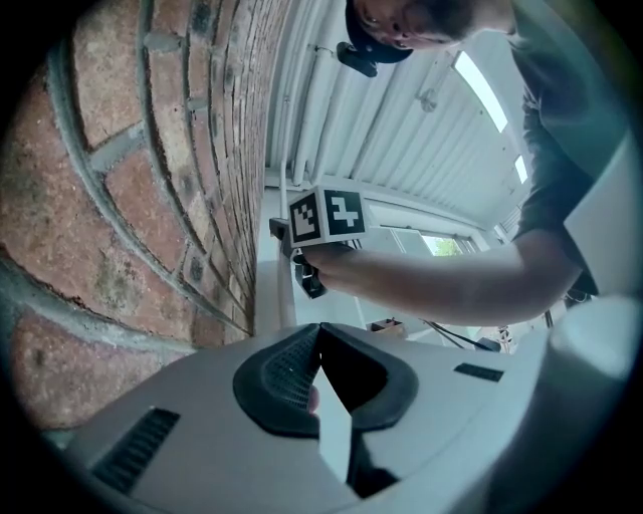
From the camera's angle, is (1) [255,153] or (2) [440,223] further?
(2) [440,223]

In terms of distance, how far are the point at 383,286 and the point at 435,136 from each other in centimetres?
221.1

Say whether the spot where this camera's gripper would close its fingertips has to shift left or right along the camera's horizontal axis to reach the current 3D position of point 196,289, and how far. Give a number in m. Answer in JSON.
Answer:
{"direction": "left", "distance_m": 0.164}

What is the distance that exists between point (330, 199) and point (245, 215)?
0.434 metres

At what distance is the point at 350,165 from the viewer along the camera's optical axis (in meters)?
1.540

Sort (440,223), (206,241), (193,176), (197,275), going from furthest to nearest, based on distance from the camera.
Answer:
(440,223) → (206,241) → (197,275) → (193,176)

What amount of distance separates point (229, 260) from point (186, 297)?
0.192m

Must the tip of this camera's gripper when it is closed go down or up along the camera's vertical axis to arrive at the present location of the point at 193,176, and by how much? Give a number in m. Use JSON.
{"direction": "up", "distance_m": 0.143}

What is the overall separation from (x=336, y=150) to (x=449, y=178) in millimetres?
1886

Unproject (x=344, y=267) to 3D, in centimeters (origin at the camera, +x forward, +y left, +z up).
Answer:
(17.1, -2.7, -1.6)

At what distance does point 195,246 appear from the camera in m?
0.156

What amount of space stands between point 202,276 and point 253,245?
0.583 metres

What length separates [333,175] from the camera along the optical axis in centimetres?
159.1

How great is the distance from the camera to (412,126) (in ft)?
3.880

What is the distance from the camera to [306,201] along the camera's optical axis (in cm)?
16.6

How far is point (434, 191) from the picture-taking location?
1986 mm

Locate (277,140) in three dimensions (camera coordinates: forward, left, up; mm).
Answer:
(1156, 389, 1035)

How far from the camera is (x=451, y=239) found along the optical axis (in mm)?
2761

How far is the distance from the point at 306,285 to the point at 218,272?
6.35 inches

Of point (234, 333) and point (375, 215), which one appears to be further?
point (375, 215)

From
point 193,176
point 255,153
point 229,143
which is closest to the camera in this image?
point 193,176

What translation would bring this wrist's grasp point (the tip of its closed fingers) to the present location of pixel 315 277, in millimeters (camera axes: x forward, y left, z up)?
(114, 15, 18)

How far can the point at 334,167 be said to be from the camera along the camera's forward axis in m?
1.511

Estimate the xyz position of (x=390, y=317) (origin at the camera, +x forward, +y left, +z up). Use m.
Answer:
(0.836, -0.423, -0.390)

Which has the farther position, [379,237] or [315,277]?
[379,237]

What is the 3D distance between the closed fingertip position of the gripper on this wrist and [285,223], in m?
0.173

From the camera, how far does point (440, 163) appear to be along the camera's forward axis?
1563 millimetres
